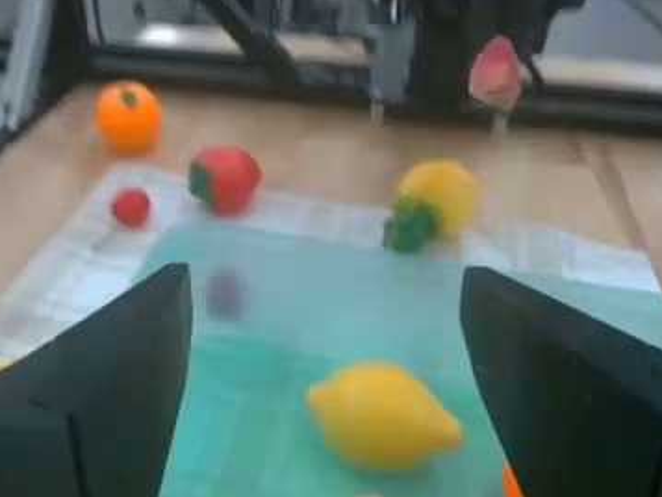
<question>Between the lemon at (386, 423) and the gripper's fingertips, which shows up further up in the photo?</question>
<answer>the gripper's fingertips</answer>
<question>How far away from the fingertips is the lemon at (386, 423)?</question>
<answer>about 14.6 centimetres</answer>
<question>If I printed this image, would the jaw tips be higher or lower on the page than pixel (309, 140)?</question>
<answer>lower</answer>
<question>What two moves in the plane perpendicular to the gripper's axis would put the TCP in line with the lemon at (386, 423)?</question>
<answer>3.8 centimetres right and 10.6 centimetres down</answer>
